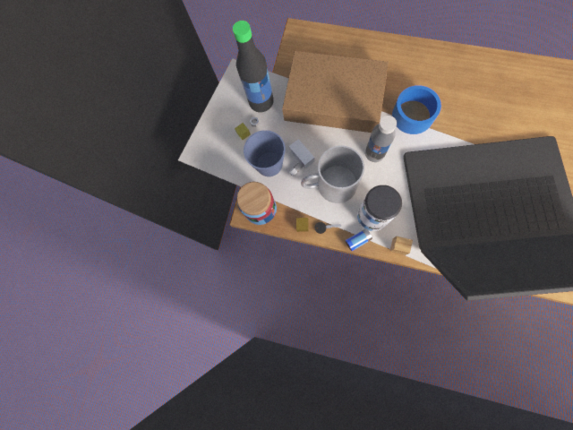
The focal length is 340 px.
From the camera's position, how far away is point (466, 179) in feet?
2.377

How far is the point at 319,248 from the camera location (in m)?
1.666

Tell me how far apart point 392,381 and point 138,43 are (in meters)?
1.417

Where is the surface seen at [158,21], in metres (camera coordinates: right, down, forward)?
(-0.309, -0.466, 0.827)

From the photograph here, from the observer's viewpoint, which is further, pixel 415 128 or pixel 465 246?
pixel 415 128

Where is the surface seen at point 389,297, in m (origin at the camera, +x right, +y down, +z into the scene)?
(0.475, 0.384, 1.591)

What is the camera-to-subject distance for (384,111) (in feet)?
2.587

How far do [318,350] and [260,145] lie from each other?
1138 millimetres

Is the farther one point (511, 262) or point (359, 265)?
point (359, 265)

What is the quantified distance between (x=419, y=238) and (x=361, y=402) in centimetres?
53.8

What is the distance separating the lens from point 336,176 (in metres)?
0.756

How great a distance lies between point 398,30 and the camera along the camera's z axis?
6.229 ft

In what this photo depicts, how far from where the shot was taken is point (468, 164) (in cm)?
73.1

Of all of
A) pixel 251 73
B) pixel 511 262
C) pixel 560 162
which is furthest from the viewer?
pixel 560 162

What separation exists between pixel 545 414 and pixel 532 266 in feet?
4.360

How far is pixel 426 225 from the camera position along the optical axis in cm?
71.0

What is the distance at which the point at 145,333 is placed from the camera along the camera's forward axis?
1.640 metres

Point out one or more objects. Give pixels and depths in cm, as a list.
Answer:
- bottle [380, 139]: 65.9 cm
- jar [256, 202]: 66.1 cm
- cup [265, 152]: 78.0 cm
- box [335, 91]: 74.7 cm
